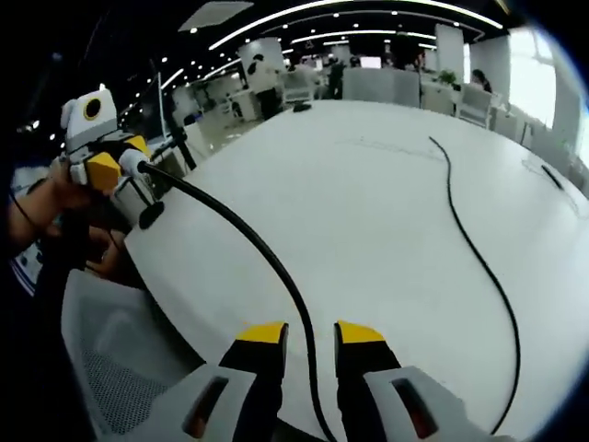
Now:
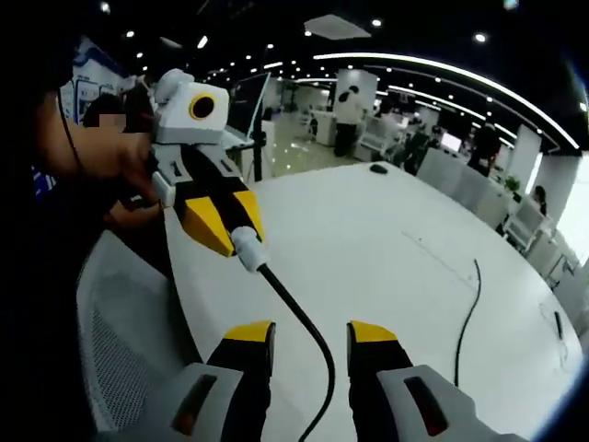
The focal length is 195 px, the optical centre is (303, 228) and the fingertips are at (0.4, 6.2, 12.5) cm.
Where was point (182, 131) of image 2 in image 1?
[84, 133]
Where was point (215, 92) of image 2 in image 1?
[98, 94]
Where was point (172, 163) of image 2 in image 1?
[83, 157]
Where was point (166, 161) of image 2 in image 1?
[78, 158]
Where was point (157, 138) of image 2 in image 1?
[68, 149]
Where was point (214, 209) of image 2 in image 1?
[108, 158]
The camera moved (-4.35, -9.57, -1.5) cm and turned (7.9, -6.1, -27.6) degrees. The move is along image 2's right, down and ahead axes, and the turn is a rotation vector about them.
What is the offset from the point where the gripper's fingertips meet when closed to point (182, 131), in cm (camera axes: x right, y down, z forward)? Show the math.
Match in image 1: (84, 133)
Lens distortion: too large to triangulate
Depth ≈ 14.1 cm
Right of the camera ≈ -11.3 cm
Down from the camera ≈ -9.2 cm
Offset = (right, down, depth) − fingertips = (-11.3, -9.2, 14.1) − (0.4, 6.2, 12.5) = (-11.7, -15.4, 1.6) cm
Would closing now pinch that exact spot? no
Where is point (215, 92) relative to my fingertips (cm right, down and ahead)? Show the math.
Match in image 1: (98, 94)
Lens distortion: too large to triangulate
Depth ≈ 14.3 cm
Right of the camera ≈ -8.6 cm
Down from the camera ≈ -13.4 cm
Offset = (right, down, depth) − fingertips = (-8.6, -13.4, 14.3) − (0.4, 6.2, 12.5) = (-9.0, -19.6, 1.8) cm
Would closing now pinch that exact spot? no
